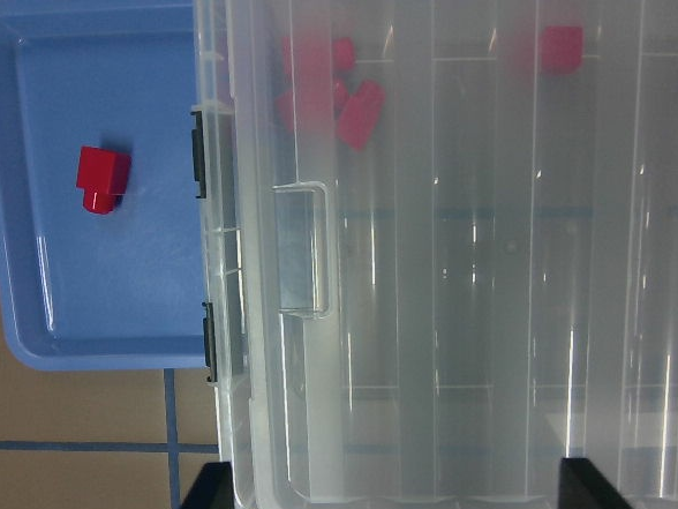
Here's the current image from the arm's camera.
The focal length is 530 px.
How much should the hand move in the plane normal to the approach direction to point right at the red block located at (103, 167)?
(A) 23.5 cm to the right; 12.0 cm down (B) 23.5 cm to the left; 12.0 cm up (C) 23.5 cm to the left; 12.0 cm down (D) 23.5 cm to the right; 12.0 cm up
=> B
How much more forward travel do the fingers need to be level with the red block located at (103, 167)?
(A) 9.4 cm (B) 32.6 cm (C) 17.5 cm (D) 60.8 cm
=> B
